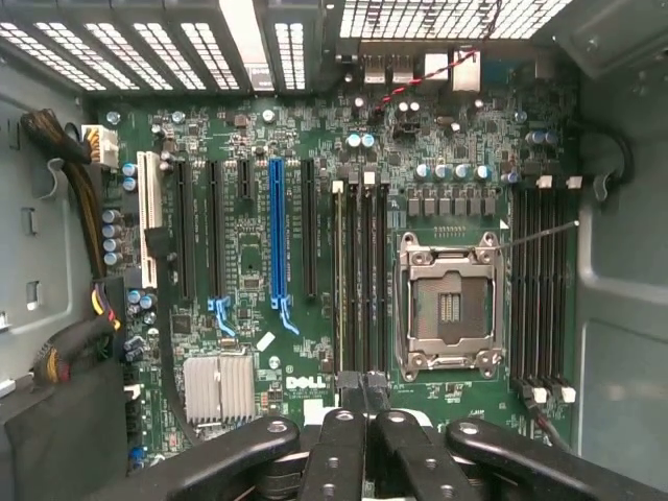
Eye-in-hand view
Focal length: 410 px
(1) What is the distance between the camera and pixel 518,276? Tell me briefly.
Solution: Along the camera's viewing axis, pixel 518,276 is 28.6 cm out.
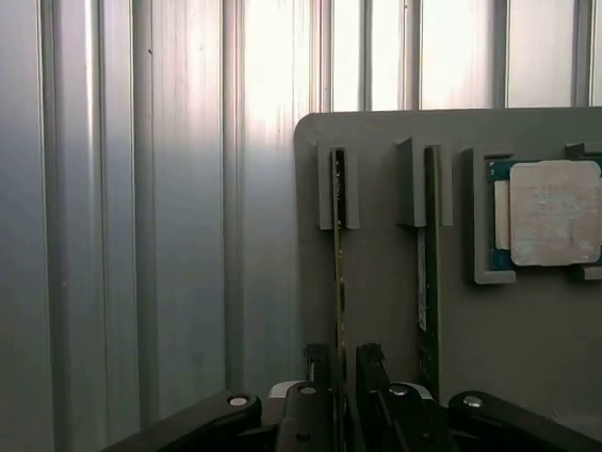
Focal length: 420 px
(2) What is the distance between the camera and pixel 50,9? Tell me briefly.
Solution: Along the camera's viewing axis, pixel 50,9 is 18.9 cm out.
